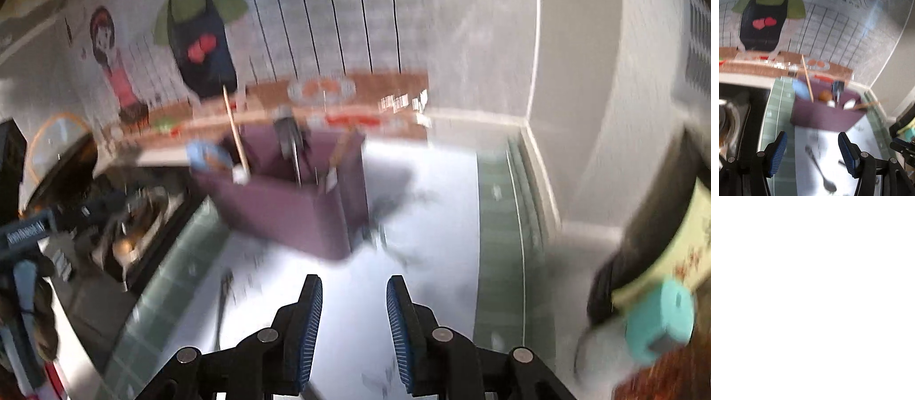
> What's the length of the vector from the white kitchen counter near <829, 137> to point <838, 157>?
~64 mm
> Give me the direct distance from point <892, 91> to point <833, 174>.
~397 mm
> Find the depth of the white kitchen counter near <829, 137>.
~288 mm
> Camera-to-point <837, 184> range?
~188 mm
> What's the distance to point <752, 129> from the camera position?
~219 mm
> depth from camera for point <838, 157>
~248 mm
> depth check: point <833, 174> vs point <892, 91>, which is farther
point <892, 91>
